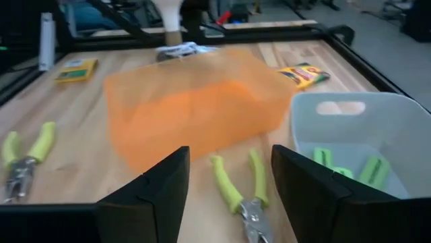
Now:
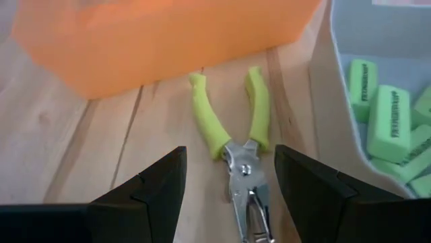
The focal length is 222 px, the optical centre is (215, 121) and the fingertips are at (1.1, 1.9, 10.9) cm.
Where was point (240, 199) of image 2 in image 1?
[254, 238]
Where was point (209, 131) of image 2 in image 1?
[228, 194]
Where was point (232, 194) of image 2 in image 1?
[248, 234]
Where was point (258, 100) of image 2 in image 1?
[258, 171]
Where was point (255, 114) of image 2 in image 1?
[257, 181]
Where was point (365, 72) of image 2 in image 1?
[324, 157]
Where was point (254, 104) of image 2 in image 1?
[255, 174]
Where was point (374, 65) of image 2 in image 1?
[329, 152]
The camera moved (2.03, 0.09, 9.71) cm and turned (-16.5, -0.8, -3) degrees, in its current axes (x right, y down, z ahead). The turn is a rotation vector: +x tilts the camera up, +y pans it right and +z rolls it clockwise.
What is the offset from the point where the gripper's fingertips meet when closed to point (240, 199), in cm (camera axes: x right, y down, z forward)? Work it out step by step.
Same point in image 1: (254, 238)
Lens distortion: small
Without the rotation = (254, 238) rotated by (16.5, 0.8, 3) degrees = (249, 167)
Parallax in y = 167 - 199 = -32 px
Pixels from centre = 167 - 121 = 46 px
Depth = (focal length · move down - pixels from centre · move ahead) / parallax = (222 · 0.09 - 46 · 9.71) / (-32) = (19.98 - 446.66) / (-32) = -426.68 / (-32) = 13.3 cm
Right of the camera = (x - centre x) · depth / focal length = (240 - 215) · 13.3 / 222 = 1.5 cm
Down from the camera = (y - centre y) · depth / focal length = (199 - 121) · 13.3 / 222 = 4.7 cm
Offset = (right, down, depth) - fingertips = (1.5, 4.7, 13.3) - (1.1, 1.9, 10.9) = (0.4, 2.8, 2.4) cm
Would the fingertips close on that exact spot? no
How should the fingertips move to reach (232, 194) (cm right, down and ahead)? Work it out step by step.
Same point in image 1: (248, 234)
Lens distortion: small
Without the rotation = (248, 234) rotated by (16.5, 0.8, 3) degrees = (244, 164)
Parallax in y = 164 - 194 = -30 px
Pixels from centre = 164 - 121 = 43 px
Depth = (focal length · move down - pixels from centre · move ahead) / parallax = (222 · 0.09 - 43 · 9.71) / (-30) = (19.98 - 417.53) / (-30) = -397.55 / (-30) = 13.3 cm
Right of the camera = (x - centre x) · depth / focal length = (232 - 215) · 13.3 / 222 = 1.0 cm
Down from the camera = (y - centre y) · depth / focal length = (194 - 121) · 13.3 / 222 = 4.4 cm
Offset = (right, down, depth) - fingertips = (1.0, 4.4, 13.3) - (1.1, 1.9, 10.9) = (-0.1, 2.5, 2.4) cm
Would the fingertips close on that exact spot? no
